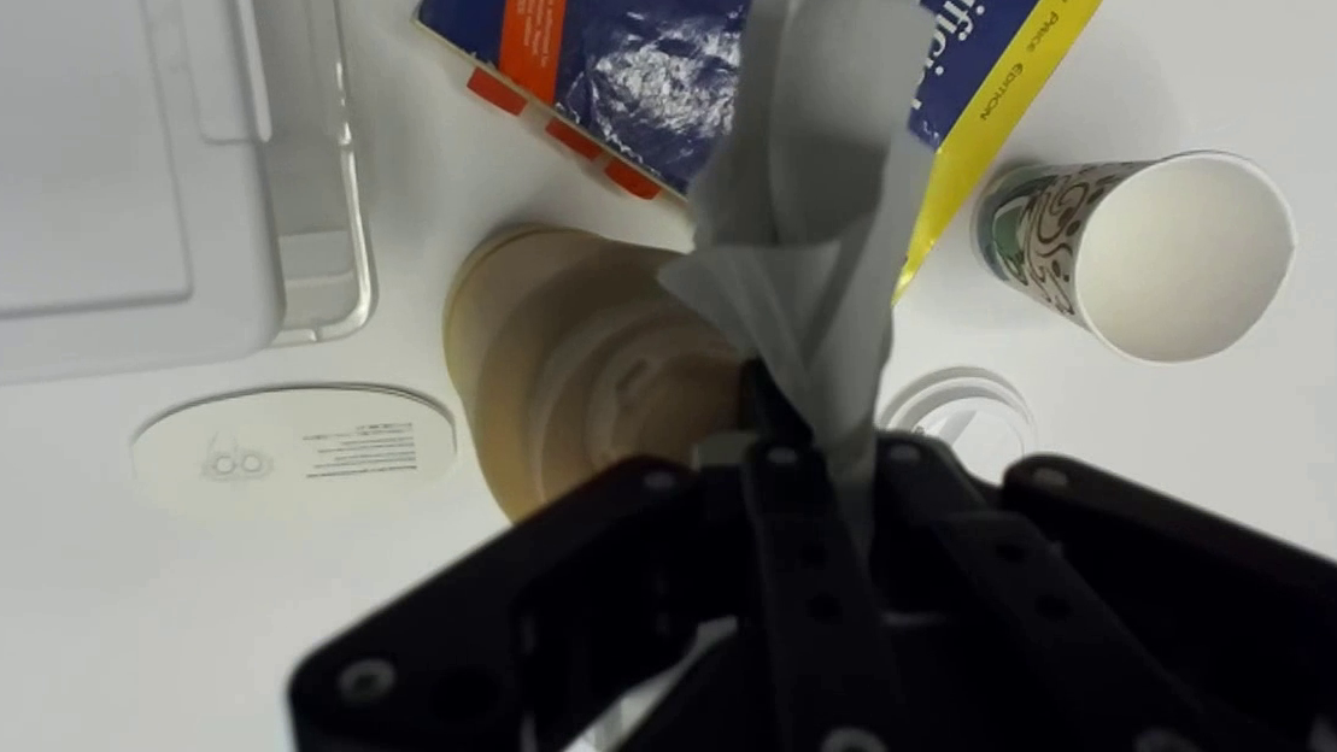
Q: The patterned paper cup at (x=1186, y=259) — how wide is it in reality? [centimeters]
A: about 7.7 centimeters
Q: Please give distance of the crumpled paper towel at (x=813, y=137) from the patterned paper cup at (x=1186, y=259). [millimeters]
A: about 285 millimeters
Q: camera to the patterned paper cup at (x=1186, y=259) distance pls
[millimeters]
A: about 355 millimeters
